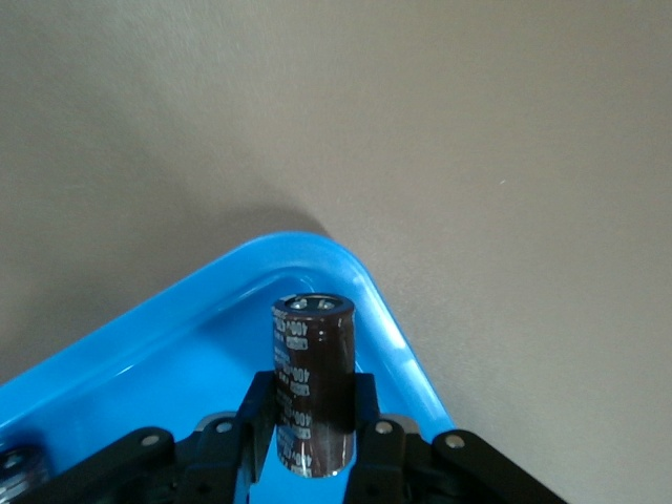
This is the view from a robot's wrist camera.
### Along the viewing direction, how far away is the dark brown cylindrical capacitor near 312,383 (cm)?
Roughly 13.1 cm.

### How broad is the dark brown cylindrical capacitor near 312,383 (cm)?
Something like 2.6 cm.

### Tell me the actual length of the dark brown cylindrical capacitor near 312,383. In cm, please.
Looks like 6.2 cm.

